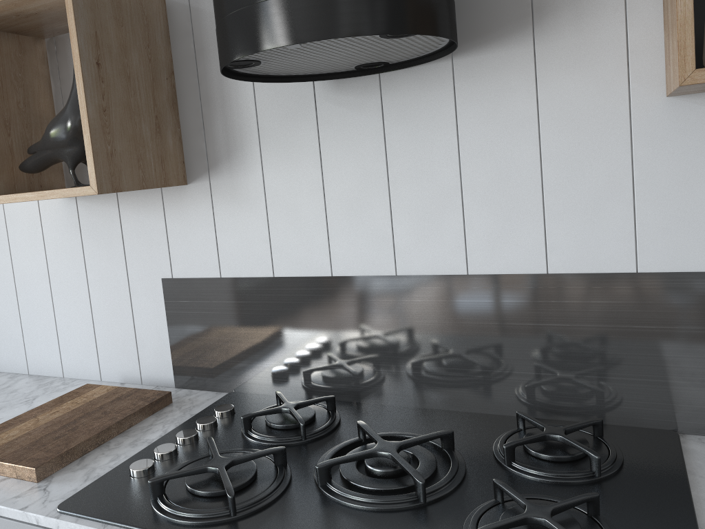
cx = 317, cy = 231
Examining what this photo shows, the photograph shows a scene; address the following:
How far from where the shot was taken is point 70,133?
1.39 metres

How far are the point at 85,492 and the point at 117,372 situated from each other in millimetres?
636

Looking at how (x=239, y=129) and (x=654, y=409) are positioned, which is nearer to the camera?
(x=654, y=409)

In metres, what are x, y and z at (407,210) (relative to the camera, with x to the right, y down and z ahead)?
(0.19, -0.04, 1.28)

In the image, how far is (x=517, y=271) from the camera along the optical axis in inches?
47.0

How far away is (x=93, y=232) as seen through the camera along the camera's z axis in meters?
1.68

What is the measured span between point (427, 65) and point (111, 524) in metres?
1.01

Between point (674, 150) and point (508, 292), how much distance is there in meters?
0.38

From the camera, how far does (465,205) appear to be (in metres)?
1.22

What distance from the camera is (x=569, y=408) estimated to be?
46.6 inches

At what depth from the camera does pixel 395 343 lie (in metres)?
1.33

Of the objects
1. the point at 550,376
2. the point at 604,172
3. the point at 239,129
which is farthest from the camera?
the point at 239,129

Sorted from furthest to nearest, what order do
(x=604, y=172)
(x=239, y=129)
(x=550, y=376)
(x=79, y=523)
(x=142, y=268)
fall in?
1. (x=142, y=268)
2. (x=239, y=129)
3. (x=550, y=376)
4. (x=604, y=172)
5. (x=79, y=523)

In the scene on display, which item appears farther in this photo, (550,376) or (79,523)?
(550,376)

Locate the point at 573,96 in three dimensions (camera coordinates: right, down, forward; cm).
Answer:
(47, -25, 111)

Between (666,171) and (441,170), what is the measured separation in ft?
1.30

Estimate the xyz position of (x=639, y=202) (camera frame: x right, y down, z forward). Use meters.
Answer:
(0.57, -0.05, 1.09)

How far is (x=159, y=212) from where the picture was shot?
1.57m

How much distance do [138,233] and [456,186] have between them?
33.6 inches

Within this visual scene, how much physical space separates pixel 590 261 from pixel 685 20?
46cm

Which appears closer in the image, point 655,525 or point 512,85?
point 655,525

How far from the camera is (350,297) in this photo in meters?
1.36

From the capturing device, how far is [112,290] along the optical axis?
1680mm
